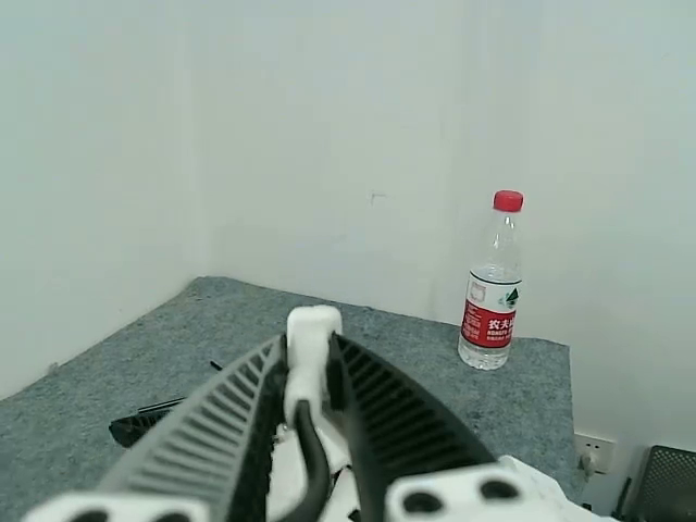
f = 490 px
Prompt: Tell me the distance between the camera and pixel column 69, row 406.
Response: 539 mm.

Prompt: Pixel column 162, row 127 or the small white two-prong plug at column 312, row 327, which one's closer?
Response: The small white two-prong plug at column 312, row 327.

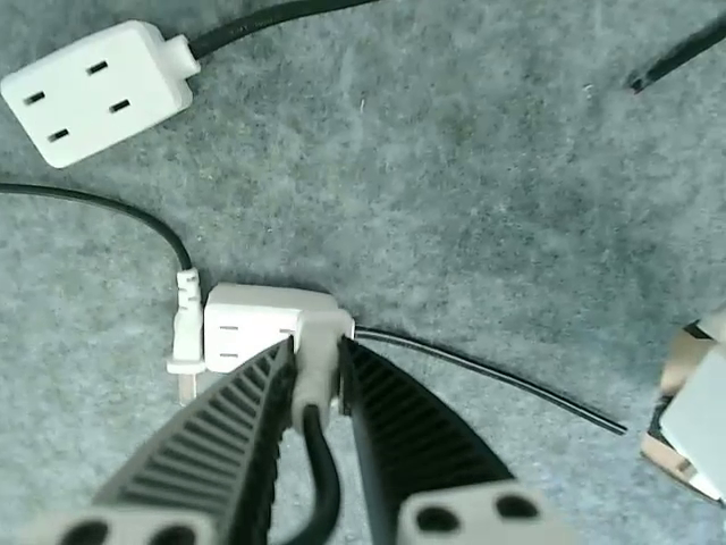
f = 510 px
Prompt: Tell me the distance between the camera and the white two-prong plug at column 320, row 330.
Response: 136 mm.

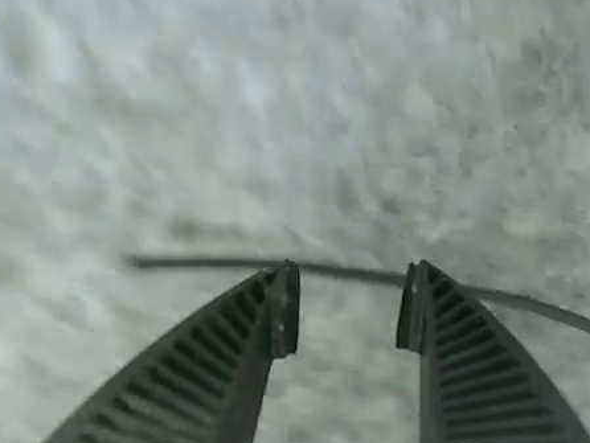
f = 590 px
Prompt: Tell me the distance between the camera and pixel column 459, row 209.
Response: 162 mm.

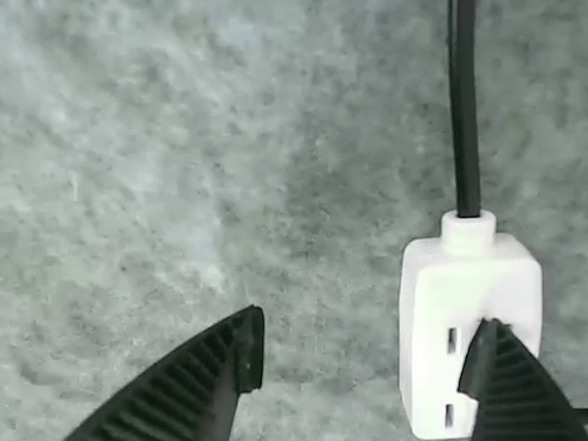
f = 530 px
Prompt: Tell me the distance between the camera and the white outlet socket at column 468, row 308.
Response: 124 mm.

